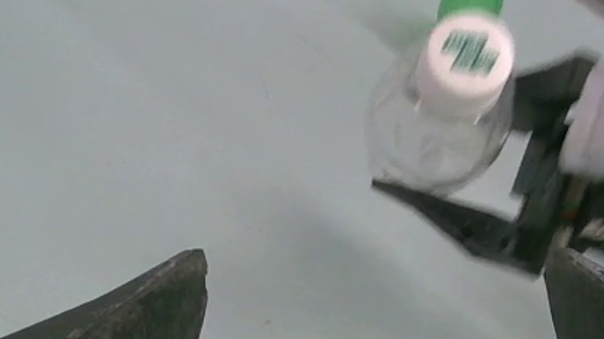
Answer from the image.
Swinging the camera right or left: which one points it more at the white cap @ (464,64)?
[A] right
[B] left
[A] right

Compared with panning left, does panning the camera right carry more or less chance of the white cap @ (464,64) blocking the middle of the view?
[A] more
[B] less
[A] more

